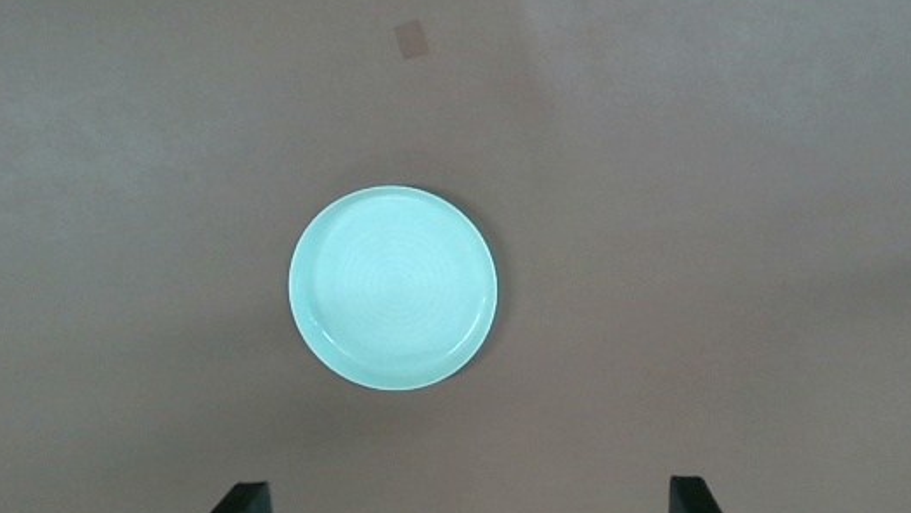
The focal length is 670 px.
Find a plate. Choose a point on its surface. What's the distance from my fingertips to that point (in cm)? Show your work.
Where the fingertips would meet: at (474, 492), depth ~ 16.4 cm
Plate: at (394, 292), depth ~ 61.2 cm
Ahead = object depth - fingertip depth = 61.2 - 16.4 = 44.8 cm
Right of the fingertips ~ -10.1 cm
Down from the fingertips ~ -1.3 cm
Total distance = sqrt(ahead**2 + right**2 + down**2) = sqrt(44.8**2 + (-10.1)**2 + (-1.3)**2) = 45.9 cm
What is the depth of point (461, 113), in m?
0.591
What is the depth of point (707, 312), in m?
0.616
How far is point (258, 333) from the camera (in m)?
0.618
